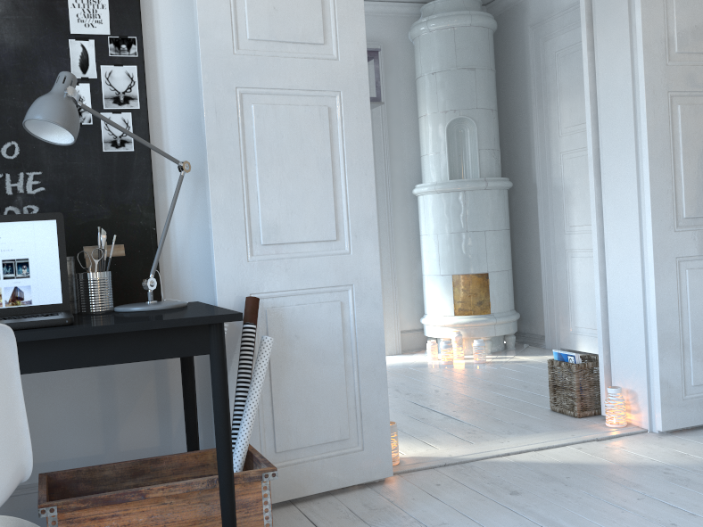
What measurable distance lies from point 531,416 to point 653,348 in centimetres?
75

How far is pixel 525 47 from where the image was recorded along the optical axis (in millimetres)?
6333

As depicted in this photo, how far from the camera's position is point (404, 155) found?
648 cm

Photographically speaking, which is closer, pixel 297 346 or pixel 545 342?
pixel 297 346

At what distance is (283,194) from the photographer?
9.22 ft

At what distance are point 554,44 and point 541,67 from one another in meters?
0.20

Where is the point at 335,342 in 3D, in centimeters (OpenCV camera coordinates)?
(-6, 29, 291)

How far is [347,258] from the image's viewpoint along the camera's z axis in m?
2.94

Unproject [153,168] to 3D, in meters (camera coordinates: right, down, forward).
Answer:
(-0.70, -0.34, 2.77)

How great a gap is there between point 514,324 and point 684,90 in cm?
294

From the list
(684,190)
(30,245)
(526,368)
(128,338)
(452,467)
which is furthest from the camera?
(526,368)

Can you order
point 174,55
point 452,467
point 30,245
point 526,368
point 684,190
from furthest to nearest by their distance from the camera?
point 526,368 → point 684,190 → point 452,467 → point 174,55 → point 30,245

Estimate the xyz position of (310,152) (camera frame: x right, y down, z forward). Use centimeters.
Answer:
(-15, -40, 287)

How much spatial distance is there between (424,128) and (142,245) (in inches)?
153

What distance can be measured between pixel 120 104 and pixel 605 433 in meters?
2.47

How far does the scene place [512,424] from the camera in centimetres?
386

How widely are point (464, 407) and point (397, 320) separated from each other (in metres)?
2.14

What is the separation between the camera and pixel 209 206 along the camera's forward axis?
2.68 meters

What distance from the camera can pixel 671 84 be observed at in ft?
11.5

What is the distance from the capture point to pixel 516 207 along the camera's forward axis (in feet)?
21.6

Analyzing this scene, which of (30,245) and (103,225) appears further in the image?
(103,225)

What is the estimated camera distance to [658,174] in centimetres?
348

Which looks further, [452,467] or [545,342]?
[545,342]
